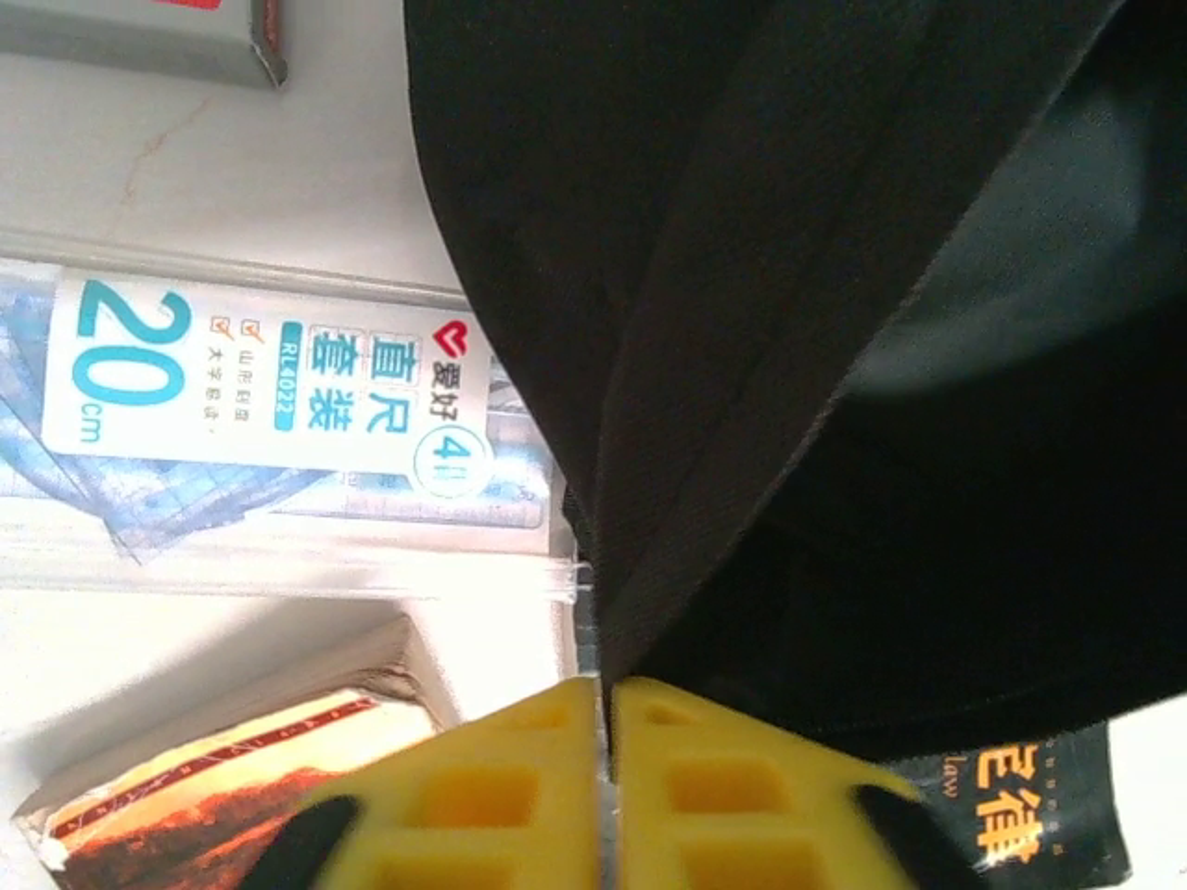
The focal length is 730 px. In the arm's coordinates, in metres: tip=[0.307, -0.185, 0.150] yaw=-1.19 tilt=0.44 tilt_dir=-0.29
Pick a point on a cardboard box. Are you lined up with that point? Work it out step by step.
Cardboard box: at (225, 41)
Where the gripper would land: (483, 519)
Offset right in the picture ≈ -0.057 m
Offset up in the picture ≈ 0.118 m
Picture right, in the arm's axes = (cos(yaw), sin(yaw)) = (cos(-1.19), sin(-1.19)) = (0.372, -0.928)
Picture up, in the arm's axes = (-sin(yaw), cos(yaw)) = (0.928, 0.372)
Move = offset right × picture right + offset up × picture up = -0.057 × (0.372, -0.928) + 0.118 × (0.928, 0.372) = (0.088, 0.097) m
Target = tip + move = (0.307, -0.185) + (0.088, 0.097) = (0.395, -0.088) m
Distance to move = √(0.088² + 0.097²) = 0.131 m
Lined up (within 0.02 m)? 0.131 ≥ 0.02, so no
